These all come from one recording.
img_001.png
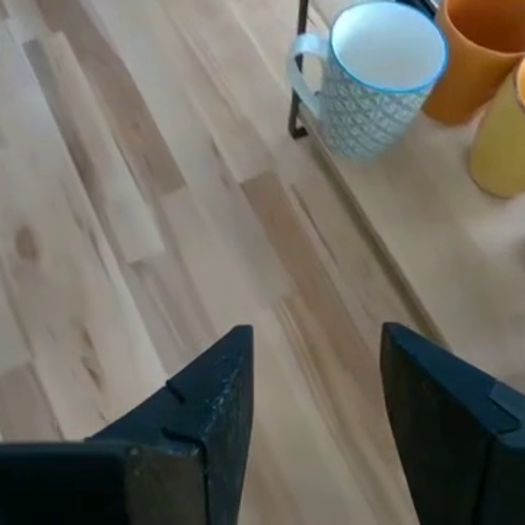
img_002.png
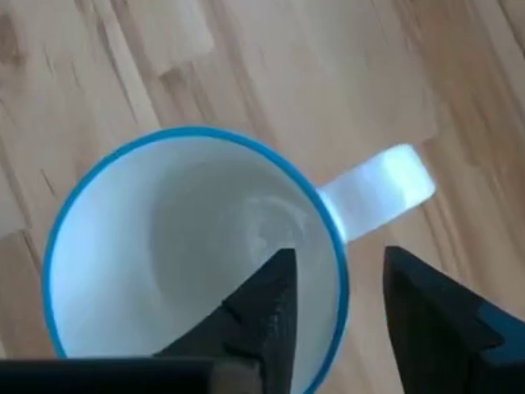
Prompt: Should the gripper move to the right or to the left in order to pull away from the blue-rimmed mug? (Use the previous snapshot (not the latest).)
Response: Left.

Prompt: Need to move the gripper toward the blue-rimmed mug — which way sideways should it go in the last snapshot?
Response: Left.

